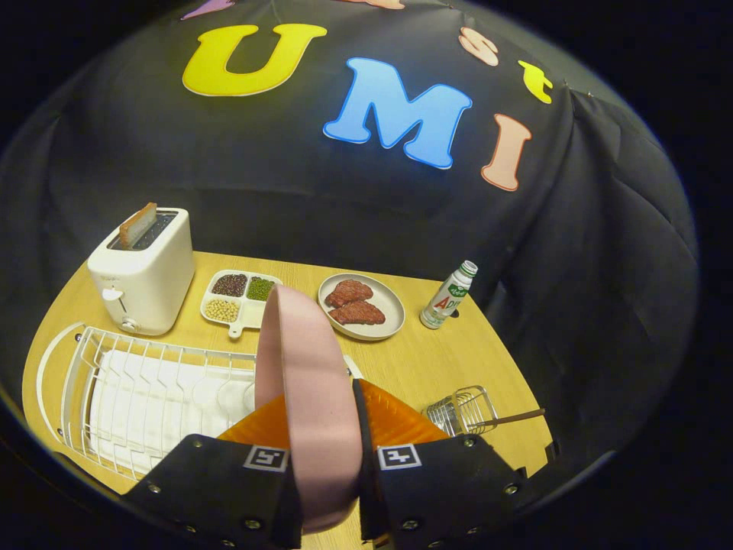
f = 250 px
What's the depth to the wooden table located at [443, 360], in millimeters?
Around 508 millimeters.
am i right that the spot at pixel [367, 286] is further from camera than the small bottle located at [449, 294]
Yes
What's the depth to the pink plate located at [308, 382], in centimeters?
8.2 centimeters.
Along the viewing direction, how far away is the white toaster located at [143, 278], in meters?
It's 0.238 meters away.
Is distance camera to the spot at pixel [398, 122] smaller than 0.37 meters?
No
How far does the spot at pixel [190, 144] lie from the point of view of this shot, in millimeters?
Approximately 403 millimeters.
